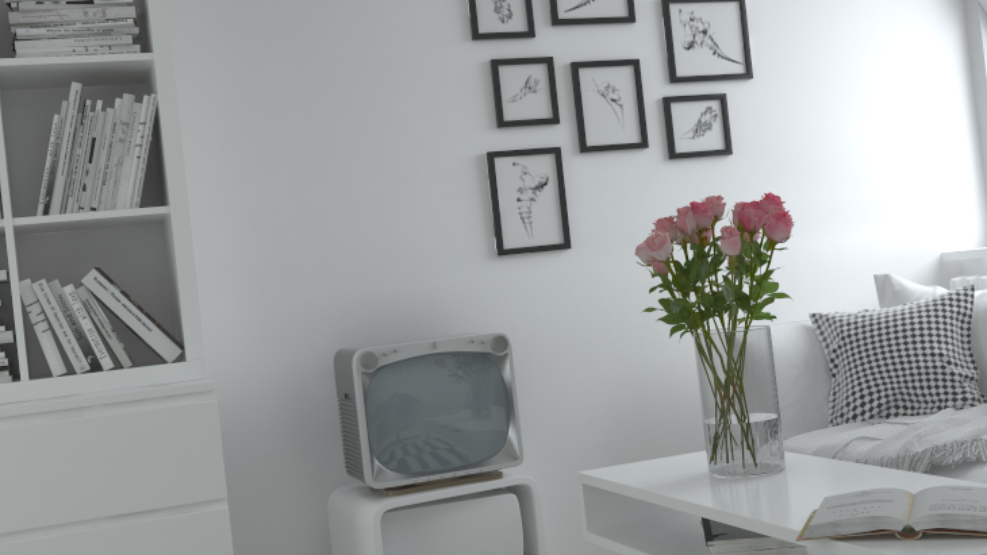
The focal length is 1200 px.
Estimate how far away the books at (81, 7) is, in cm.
299.0
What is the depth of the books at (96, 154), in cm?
298.9
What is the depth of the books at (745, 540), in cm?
251.2
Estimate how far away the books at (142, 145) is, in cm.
302.3
